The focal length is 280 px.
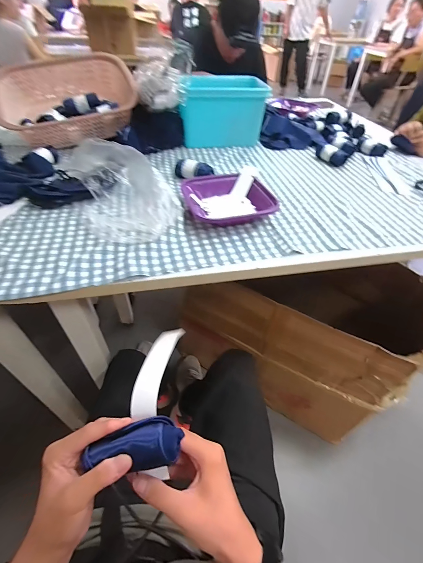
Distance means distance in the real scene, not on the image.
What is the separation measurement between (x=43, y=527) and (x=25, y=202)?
57.9cm

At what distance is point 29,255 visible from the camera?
0.48 metres

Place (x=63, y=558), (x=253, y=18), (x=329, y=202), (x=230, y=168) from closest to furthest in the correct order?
(x=63, y=558)
(x=329, y=202)
(x=230, y=168)
(x=253, y=18)

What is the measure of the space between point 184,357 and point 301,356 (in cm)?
53.0

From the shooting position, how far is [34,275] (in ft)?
1.47

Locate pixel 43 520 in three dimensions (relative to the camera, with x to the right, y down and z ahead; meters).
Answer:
(-0.153, 0.218, 0.252)

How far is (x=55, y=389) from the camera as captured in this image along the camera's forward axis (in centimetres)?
72.3

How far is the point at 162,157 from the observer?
814mm

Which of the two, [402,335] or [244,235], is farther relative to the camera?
[402,335]

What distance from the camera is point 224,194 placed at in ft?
2.13

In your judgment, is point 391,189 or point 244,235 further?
point 391,189

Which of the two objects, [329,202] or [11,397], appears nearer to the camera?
[329,202]

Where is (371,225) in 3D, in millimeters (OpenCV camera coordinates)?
(343, -120, 591)

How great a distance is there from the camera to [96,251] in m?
0.49

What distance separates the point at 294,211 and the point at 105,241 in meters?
0.41

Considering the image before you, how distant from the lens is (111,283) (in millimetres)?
444

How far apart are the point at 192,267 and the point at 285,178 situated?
16.99 inches

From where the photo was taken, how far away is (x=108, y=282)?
44.1 cm

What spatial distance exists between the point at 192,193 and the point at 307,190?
29.8 cm

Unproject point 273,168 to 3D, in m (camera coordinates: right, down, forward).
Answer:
(0.176, -0.319, 0.781)

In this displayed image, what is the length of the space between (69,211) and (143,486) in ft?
1.72

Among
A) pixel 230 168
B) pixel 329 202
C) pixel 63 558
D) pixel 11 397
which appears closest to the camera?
pixel 63 558

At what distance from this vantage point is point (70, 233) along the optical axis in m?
0.54
